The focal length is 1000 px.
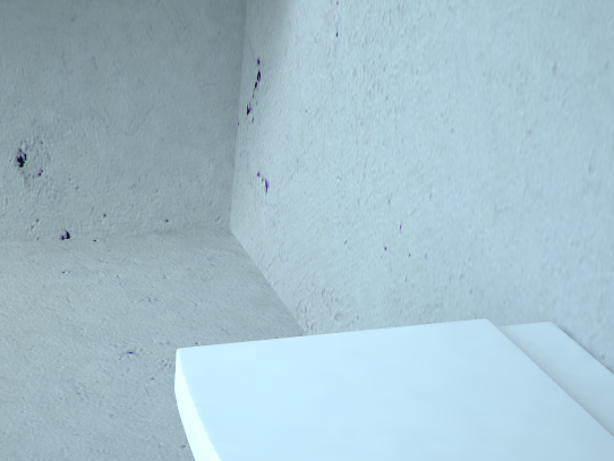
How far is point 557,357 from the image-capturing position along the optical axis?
3.50 feet

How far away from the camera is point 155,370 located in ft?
5.50

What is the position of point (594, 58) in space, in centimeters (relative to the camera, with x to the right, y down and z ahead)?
(29, -17, 105)

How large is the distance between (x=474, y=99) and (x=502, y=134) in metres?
0.08

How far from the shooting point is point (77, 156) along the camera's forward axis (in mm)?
2050

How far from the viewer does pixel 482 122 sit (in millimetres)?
1257

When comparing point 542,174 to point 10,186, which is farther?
point 10,186

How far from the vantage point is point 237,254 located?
2.13 meters

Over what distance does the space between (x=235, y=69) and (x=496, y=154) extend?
0.98 metres

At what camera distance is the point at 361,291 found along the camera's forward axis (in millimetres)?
1611

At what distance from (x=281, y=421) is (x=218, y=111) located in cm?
132

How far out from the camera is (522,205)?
3.89 feet

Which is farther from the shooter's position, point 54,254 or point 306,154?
point 54,254

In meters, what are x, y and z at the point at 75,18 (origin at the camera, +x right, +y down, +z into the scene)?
(-0.45, -0.41, 1.94)

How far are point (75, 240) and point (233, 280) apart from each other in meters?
0.37

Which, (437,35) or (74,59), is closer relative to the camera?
(437,35)

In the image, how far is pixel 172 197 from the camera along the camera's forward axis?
217 centimetres

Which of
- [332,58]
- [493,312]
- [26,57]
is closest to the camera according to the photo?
[493,312]

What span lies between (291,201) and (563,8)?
856 millimetres

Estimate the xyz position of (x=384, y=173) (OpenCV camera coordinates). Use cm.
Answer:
(11, -8, 151)

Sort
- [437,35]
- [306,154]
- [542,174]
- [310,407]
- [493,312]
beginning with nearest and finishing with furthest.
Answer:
[310,407] → [542,174] → [493,312] → [437,35] → [306,154]

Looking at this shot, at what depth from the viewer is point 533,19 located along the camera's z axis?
1149 mm

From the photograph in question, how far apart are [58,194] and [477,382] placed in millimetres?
1303
